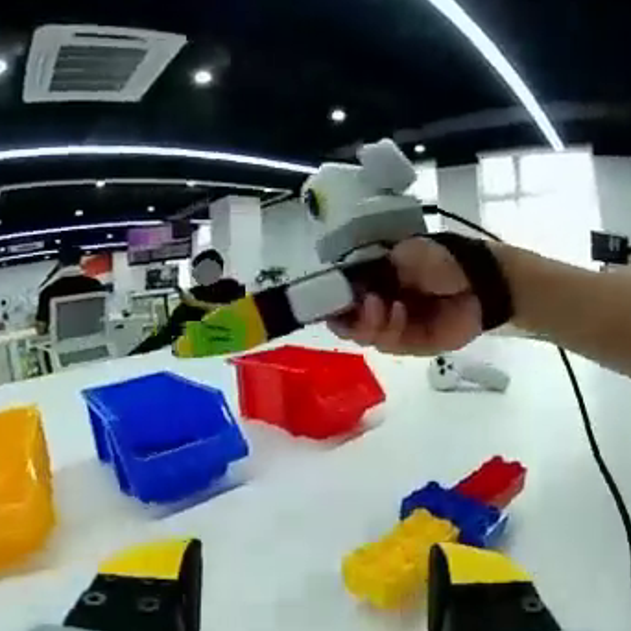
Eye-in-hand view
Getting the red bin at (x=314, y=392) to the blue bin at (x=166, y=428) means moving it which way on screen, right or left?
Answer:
Left
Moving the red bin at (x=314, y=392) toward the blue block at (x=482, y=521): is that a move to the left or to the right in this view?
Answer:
Right
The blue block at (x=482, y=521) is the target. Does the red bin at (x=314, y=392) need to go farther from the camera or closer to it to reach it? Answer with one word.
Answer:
Closer
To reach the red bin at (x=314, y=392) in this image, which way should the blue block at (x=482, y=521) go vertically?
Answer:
Up
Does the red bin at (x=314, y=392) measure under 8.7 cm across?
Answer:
No
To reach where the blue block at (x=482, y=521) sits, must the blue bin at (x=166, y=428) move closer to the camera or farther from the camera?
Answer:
Closer
